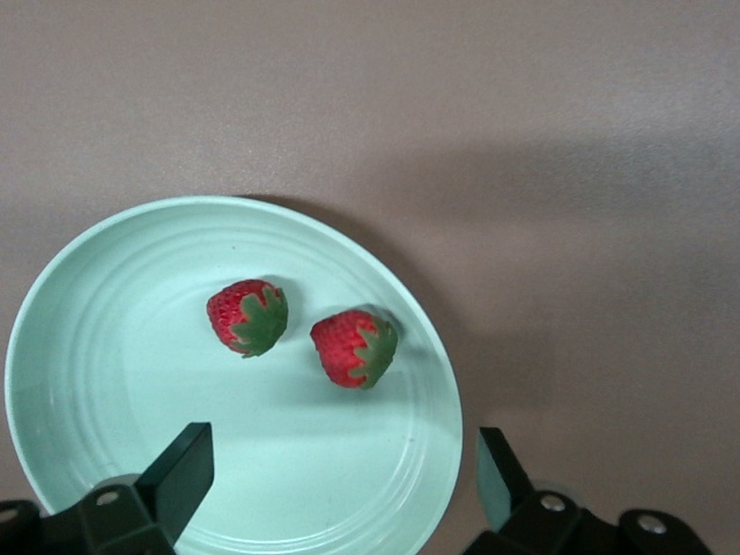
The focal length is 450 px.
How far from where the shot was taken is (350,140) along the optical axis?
18.6cm

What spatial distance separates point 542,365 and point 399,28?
15.5 centimetres

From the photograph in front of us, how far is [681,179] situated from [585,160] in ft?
0.129

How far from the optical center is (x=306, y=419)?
211 millimetres

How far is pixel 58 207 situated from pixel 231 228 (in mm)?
86

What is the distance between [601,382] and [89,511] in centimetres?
19.5

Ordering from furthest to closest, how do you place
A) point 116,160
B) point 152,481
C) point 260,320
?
point 116,160 > point 260,320 > point 152,481

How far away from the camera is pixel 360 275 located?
0.606ft

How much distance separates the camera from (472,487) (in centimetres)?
21.7

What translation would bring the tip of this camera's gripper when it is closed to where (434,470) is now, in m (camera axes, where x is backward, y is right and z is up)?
(-0.032, 0.037, -0.020)

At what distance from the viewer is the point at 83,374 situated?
209 mm

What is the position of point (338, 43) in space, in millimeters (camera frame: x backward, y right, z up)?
(-178, -14, 95)

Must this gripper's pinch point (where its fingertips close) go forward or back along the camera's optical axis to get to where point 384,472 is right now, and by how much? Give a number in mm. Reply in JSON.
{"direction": "forward", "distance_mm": 46}

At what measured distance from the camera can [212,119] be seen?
18.8 cm

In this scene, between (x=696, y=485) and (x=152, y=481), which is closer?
(x=152, y=481)

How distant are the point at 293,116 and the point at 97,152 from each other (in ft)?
0.292

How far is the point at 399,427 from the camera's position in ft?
0.671

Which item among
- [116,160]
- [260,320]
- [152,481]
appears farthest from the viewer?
[116,160]

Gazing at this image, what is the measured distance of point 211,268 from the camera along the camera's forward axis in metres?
0.197

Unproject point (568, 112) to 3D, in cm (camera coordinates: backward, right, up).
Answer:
(-17.7, 7.8, 6.8)

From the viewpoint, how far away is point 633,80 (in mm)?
173

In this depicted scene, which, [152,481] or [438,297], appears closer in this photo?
[152,481]

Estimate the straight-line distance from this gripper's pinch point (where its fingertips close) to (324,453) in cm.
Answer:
5.5

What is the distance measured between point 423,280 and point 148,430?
0.505 ft

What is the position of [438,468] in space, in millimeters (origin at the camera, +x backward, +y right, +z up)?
(-195, 28, -82)

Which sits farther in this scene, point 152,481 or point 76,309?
point 76,309

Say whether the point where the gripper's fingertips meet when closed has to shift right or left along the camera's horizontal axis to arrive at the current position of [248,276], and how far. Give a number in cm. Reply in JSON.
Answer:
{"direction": "left", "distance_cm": 4.5}
